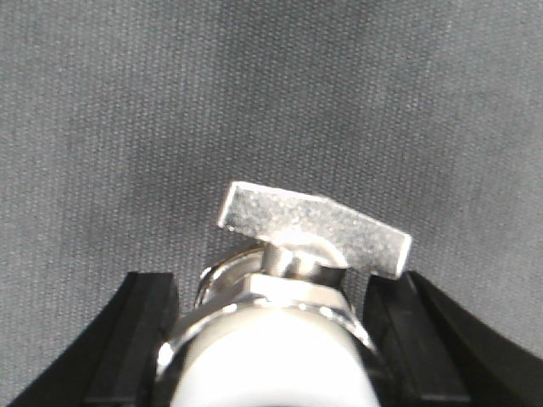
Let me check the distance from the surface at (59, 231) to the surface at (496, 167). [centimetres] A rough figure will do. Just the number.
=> 15
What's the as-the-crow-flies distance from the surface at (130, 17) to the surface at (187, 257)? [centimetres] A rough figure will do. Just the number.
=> 8
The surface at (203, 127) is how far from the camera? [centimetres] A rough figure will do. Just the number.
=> 14
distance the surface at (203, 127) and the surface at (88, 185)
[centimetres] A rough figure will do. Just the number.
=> 4
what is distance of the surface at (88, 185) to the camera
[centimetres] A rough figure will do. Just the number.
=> 15
